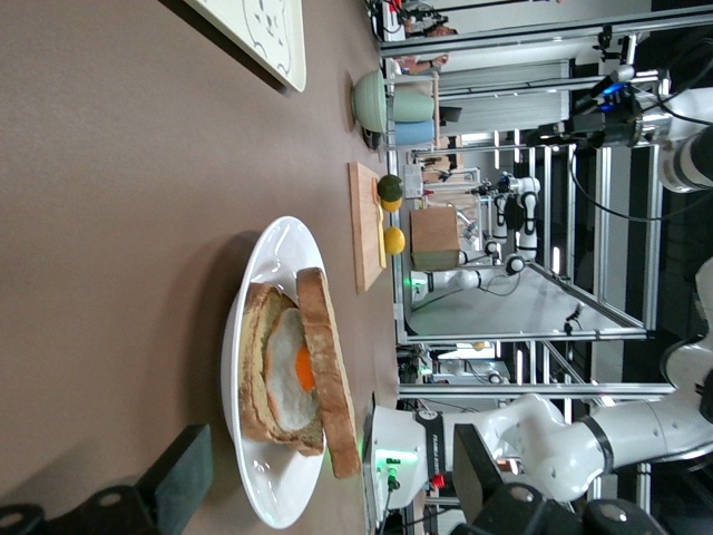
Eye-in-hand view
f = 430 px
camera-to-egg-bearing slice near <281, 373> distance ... 0.301 m.
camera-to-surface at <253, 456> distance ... 0.290 m.
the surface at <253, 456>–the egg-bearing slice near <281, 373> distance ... 0.057 m.
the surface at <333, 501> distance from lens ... 0.555 m.
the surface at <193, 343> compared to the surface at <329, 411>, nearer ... The surface at <193, 343>.
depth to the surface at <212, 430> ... 0.261 m.
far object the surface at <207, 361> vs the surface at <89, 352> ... The surface at <207, 361>.
